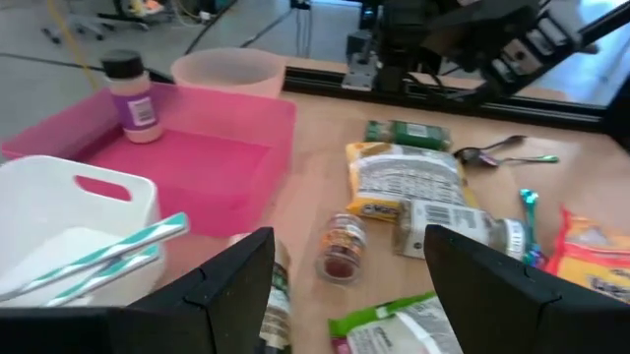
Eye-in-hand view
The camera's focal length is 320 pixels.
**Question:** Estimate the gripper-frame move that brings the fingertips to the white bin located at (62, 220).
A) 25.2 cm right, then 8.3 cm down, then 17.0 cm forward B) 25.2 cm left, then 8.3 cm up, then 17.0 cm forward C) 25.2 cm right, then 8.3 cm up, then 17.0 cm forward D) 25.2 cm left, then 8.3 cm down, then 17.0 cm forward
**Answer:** D

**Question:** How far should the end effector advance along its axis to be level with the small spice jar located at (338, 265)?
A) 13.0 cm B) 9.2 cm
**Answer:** A

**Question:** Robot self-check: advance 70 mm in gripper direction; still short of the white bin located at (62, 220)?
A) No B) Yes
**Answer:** B

